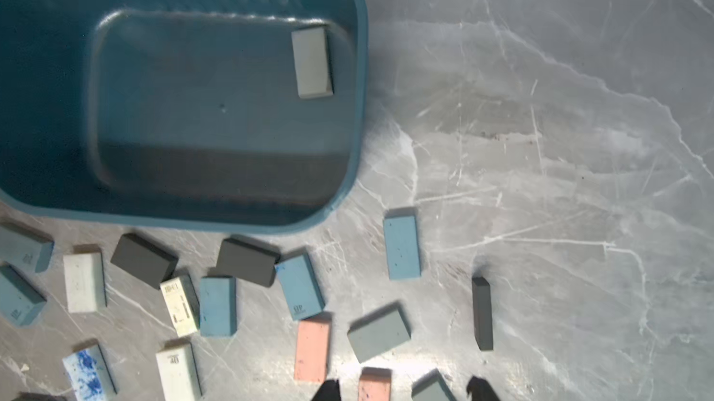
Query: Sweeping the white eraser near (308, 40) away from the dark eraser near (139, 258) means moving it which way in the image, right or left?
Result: right
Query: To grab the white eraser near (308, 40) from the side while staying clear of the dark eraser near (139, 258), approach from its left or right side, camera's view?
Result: right
